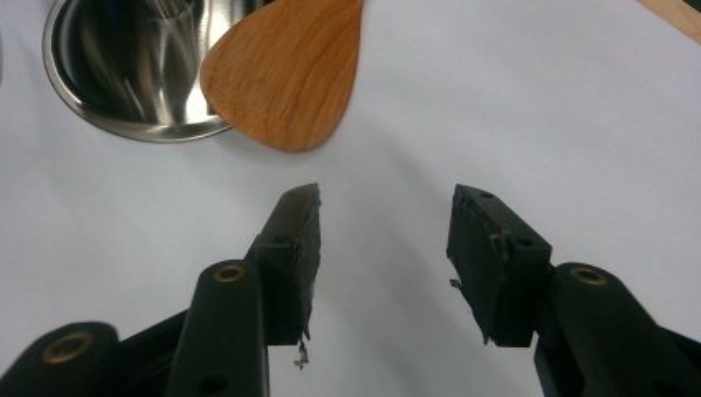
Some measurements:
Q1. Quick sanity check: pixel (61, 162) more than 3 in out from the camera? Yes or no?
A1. Yes.

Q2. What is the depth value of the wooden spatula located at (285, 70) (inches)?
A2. Around 7.8 in.

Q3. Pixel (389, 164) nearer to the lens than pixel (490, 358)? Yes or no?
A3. No.

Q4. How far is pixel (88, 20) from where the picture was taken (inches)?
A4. Around 8.2 in.

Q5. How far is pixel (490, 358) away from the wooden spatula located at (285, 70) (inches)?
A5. Around 7.2 in.

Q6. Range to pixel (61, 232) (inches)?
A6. Around 6.9 in.

